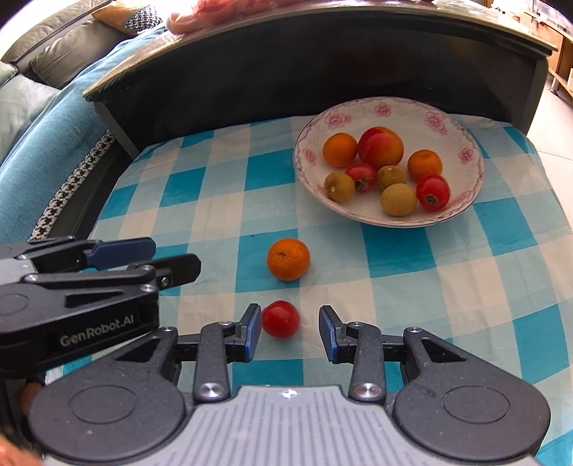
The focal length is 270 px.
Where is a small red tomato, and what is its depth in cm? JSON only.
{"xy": [281, 319], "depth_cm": 17.9}
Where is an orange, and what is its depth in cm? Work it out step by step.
Pixel: (287, 256)
Edges: (266, 259), (309, 259)
Size in pixels = 309 - 266 = 43 px
Real size ≈ 3.3 cm
Depth = focal length × real size / size in pixels = 270 × 3.3 / 43 = 20.7 cm
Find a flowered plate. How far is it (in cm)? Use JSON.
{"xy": [422, 127], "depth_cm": 24.6}
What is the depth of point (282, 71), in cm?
26.0
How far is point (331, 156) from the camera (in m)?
0.24
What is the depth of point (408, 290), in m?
0.19
